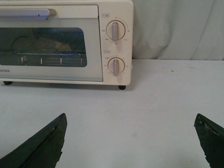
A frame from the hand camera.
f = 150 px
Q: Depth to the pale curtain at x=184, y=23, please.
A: Around 46.1 cm.
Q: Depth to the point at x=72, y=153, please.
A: Around 24.5 cm.
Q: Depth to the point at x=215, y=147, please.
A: Around 8.0 cm.
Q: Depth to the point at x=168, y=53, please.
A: Around 52.8 cm.
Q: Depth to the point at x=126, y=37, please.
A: Around 29.7 cm.
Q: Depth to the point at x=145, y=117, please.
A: Around 31.2 cm.
